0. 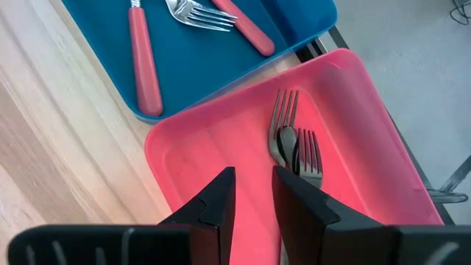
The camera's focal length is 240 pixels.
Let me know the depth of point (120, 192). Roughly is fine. 19 cm
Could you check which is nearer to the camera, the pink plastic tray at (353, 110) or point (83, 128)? point (83, 128)
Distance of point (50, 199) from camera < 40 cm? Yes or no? yes
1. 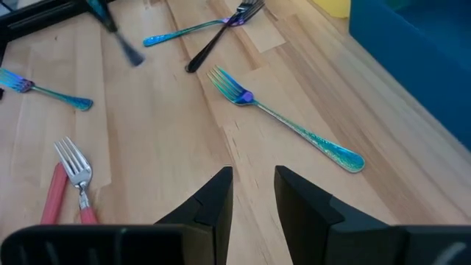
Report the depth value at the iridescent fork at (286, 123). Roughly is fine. 27 cm
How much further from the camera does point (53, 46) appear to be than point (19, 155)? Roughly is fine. 12 cm
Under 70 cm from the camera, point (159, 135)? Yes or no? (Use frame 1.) yes
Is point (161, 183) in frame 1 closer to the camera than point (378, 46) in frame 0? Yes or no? yes
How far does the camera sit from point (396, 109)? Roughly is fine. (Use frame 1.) 25 cm
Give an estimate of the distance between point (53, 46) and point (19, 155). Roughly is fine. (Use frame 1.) 24 cm
